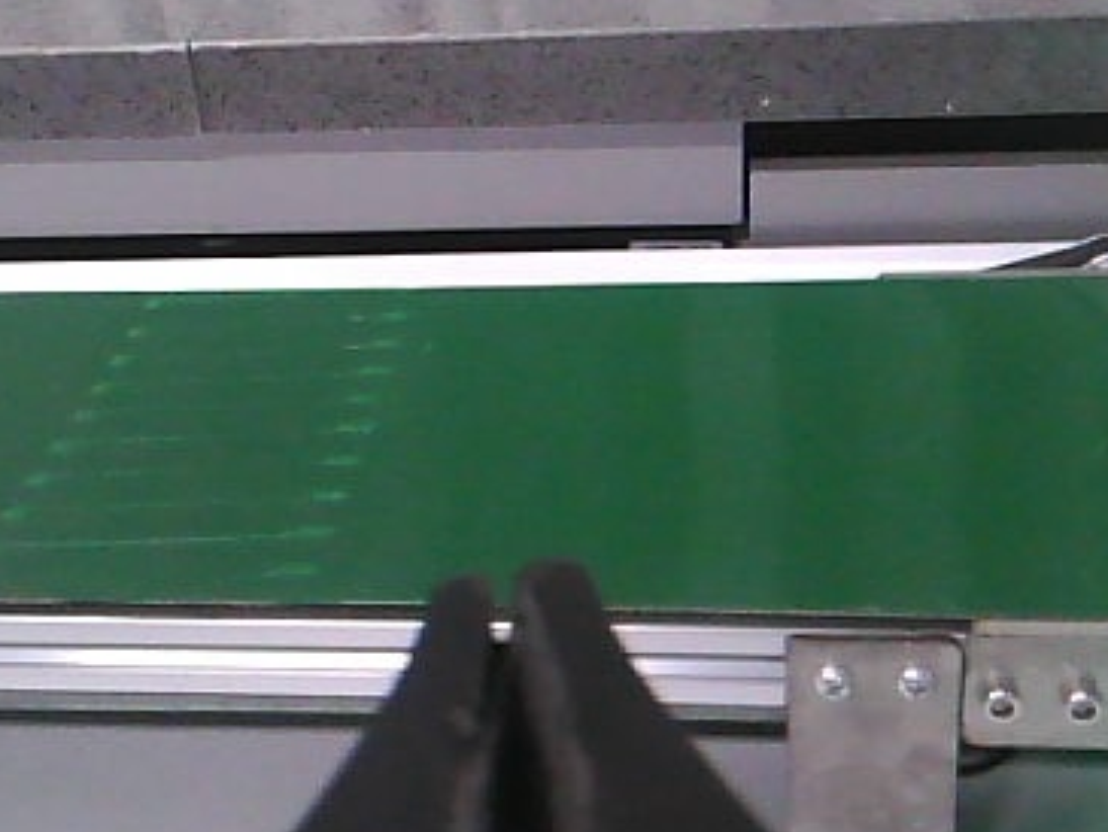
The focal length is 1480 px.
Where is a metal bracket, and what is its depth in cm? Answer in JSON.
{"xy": [872, 693], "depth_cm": 28.8}
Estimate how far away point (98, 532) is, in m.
0.34
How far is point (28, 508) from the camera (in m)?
0.35
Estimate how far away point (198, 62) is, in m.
0.59
